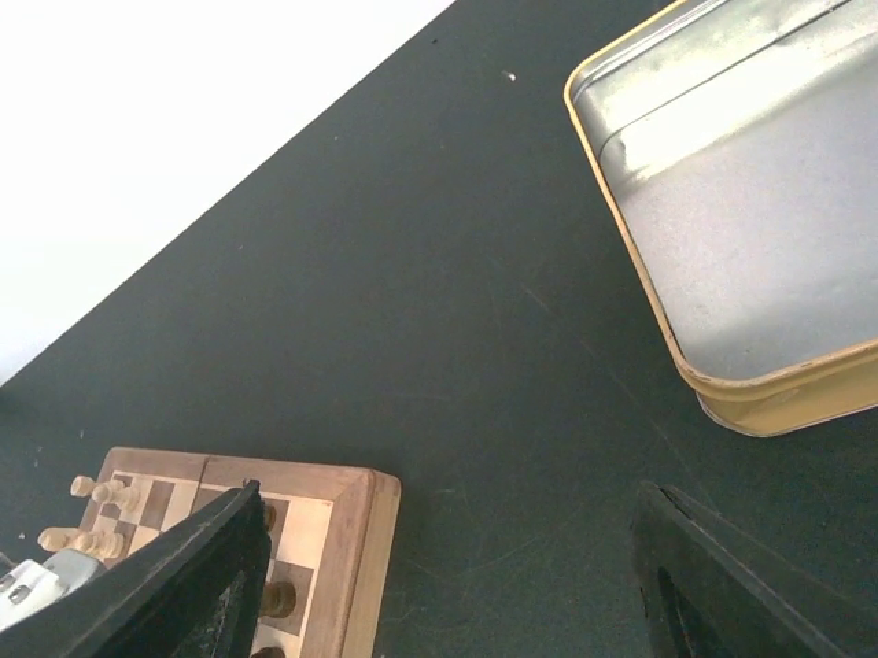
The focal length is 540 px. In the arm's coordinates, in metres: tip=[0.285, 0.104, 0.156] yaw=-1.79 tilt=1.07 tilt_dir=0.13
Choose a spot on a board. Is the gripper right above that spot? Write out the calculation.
Board: at (331, 533)
Going straight down, the gripper lands at: (656, 579)
Error right in the picture: about -0.149 m
Error up in the picture: about 0.026 m
Picture right, in the arm's axes = (cos(yaw), sin(yaw)) = (cos(-1.79), sin(-1.79)) = (-0.217, -0.976)
Picture up, in the arm's axes = (-sin(yaw), cos(yaw)) = (0.976, -0.217)
Move = error right * picture right + error up * picture up = -0.149 * (-0.217, -0.976) + 0.026 * (0.976, -0.217) = (0.058, 0.140) m
New position = tip + move = (0.285, 0.104) + (0.058, 0.140) = (0.343, 0.244) m
Length of the move = sqrt(0.058^2 + 0.140^2) = 0.152 m
Lined up (within 0.02 m)? 0.152 >= 0.02, so no
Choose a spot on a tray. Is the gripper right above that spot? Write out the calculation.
Tray: at (727, 117)
Going straight down, the gripper lands at: (656, 579)
Error right in the picture: about 0.075 m
Error up in the picture: about 0.208 m
Picture right, in the arm's axes = (cos(yaw), sin(yaw)) = (cos(-1.79), sin(-1.79)) = (-0.217, -0.976)
Picture up, in the arm's axes = (-sin(yaw), cos(yaw)) = (0.976, -0.217)
Move = error right * picture right + error up * picture up = 0.075 * (-0.217, -0.976) + 0.208 * (0.976, -0.217) = (0.187, -0.118) m
New position = tip + move = (0.285, 0.104) + (0.187, -0.118) = (0.472, -0.014) m
Length of the move = sqrt(0.187^2 + (-0.118)^2) = 0.221 m
Lined up (within 0.02 m)? 0.221 >= 0.02, so no
